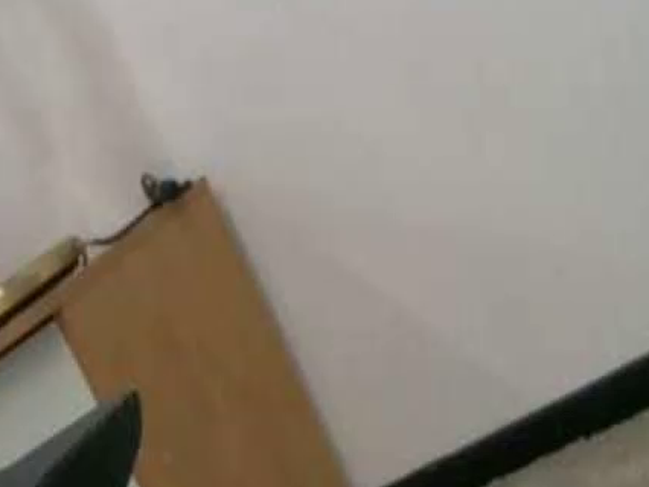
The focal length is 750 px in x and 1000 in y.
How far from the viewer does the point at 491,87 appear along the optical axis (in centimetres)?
83.2

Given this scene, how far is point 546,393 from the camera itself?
0.895 m

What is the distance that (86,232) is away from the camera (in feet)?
3.371

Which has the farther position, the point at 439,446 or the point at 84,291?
the point at 439,446

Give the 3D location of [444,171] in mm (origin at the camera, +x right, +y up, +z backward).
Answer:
(140, 62, -869)

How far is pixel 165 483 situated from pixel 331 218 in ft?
1.090

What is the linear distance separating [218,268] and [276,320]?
0.112 m

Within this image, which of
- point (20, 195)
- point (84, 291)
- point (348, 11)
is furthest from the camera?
point (20, 195)

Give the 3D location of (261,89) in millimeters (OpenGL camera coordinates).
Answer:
(-73, 137, -910)

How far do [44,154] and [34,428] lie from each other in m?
0.403

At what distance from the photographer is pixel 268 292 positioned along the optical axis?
0.969m

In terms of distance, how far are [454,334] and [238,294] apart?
0.265 meters

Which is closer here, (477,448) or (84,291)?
(84,291)

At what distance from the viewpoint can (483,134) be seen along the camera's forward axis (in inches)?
33.29

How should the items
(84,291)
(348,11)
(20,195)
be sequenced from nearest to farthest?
(84,291) < (348,11) < (20,195)

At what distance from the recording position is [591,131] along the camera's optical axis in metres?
0.811

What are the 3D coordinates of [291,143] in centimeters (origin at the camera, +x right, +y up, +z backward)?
(-3.7, 8.9, -91.5)

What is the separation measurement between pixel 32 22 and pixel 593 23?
0.675 m

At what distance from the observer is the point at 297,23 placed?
2.882 feet

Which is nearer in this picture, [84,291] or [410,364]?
[84,291]

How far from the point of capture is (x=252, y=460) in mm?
825

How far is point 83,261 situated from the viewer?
851 mm

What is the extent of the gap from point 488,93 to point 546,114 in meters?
0.066
